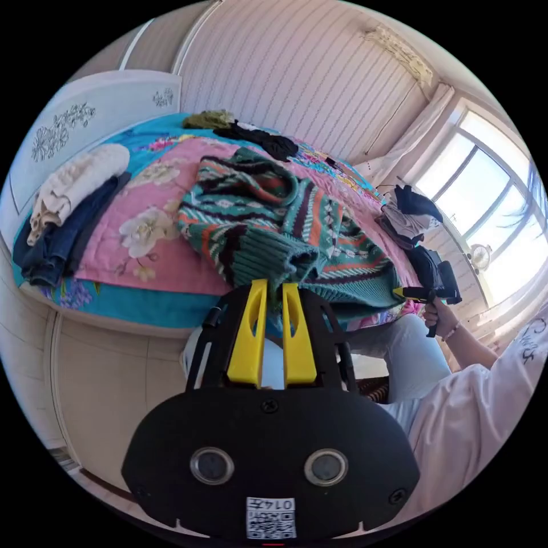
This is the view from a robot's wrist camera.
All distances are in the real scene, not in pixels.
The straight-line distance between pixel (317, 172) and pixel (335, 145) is 131.1cm.
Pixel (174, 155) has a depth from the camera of 42.5cm.
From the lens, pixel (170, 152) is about 43.7cm away.
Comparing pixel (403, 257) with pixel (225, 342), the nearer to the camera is pixel (225, 342).
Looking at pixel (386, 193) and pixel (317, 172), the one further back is pixel (386, 193).
